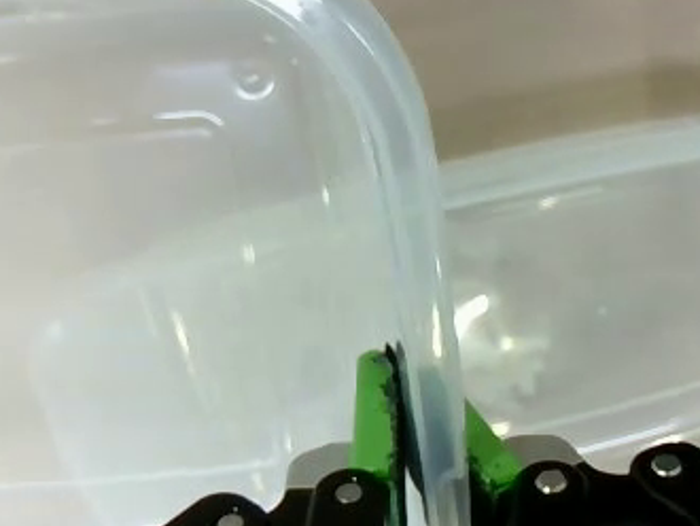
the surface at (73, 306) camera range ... 0.293 m
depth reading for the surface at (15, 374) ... 0.306 m
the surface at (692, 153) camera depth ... 0.224 m
